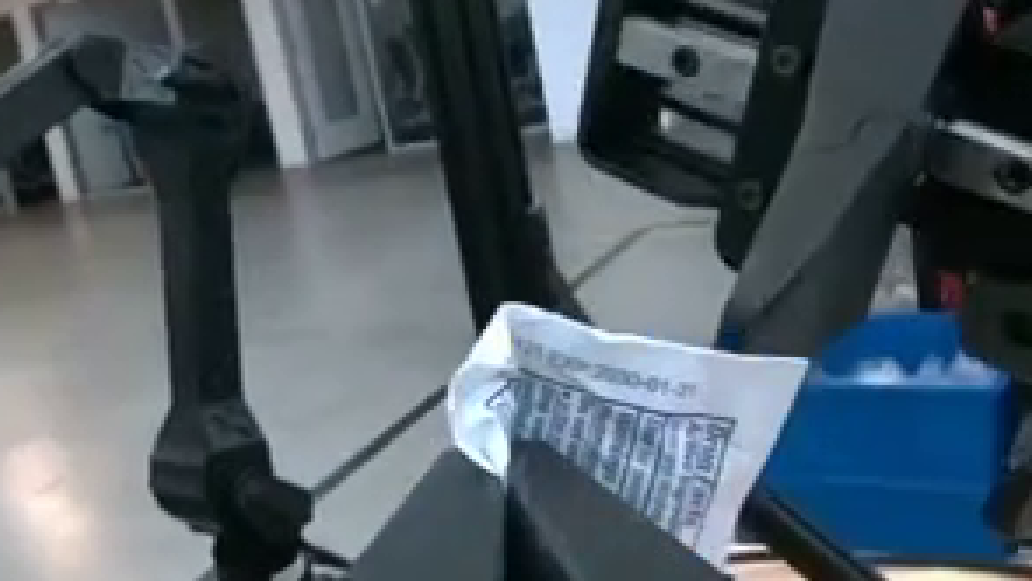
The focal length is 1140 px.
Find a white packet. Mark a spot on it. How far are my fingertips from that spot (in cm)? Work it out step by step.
Where the fingertips would meet: pixel (488, 487), depth ≈ 10.9 cm
White packet: pixel (659, 411), depth ≈ 11.4 cm
Ahead = object depth - fingertip depth = 11.4 - 10.9 = 0.5 cm
Right of the fingertips ≈ 1.8 cm
Down from the fingertips ≈ -0.7 cm
Straight-line distance = √(ahead² + right² + down²) = √(0.5² + 1.8² + (-0.7)²) = 2.0 cm
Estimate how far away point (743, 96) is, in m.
0.213
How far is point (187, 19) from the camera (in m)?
5.670
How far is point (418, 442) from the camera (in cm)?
324.3
